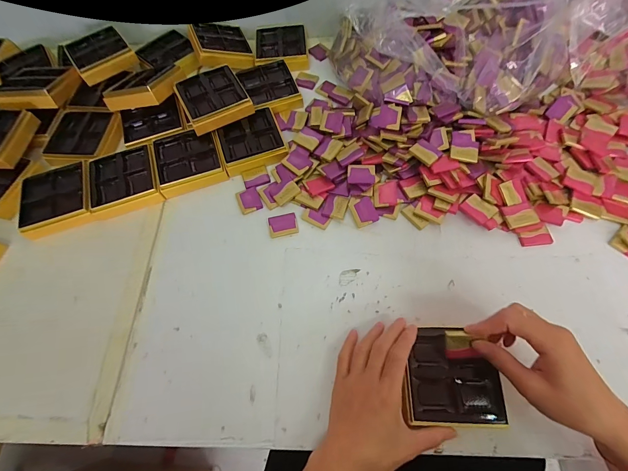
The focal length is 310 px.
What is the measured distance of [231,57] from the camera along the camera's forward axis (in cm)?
56.8

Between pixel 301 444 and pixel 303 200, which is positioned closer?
pixel 301 444

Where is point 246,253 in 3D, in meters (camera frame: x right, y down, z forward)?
(-0.093, 0.025, 0.428)

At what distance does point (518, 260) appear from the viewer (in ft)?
1.333

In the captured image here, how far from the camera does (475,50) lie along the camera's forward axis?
1.652 ft

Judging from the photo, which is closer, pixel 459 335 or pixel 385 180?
pixel 459 335

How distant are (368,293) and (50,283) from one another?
492 mm

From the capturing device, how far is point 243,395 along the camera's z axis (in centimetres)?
35.6

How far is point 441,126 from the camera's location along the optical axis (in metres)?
0.467

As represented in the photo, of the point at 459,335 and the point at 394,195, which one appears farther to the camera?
the point at 394,195

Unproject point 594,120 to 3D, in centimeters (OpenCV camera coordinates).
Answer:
(43.0, -17.7, 47.6)

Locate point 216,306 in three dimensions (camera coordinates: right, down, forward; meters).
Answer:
(-0.126, 0.092, 0.401)

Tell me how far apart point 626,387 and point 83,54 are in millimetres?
923

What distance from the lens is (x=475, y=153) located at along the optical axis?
1.443 feet

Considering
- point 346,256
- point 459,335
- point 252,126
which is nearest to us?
point 459,335

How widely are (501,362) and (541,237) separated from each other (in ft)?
0.695

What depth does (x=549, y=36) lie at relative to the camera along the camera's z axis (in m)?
0.455

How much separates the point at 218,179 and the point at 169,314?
21.0 cm

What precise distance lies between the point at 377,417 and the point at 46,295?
20.08 inches

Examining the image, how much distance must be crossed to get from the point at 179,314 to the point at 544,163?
1.792 feet

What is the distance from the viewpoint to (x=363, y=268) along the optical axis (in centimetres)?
41.3

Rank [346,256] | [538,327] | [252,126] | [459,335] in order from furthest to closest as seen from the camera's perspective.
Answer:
[252,126] > [346,256] > [459,335] > [538,327]

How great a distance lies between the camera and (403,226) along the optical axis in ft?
1.428
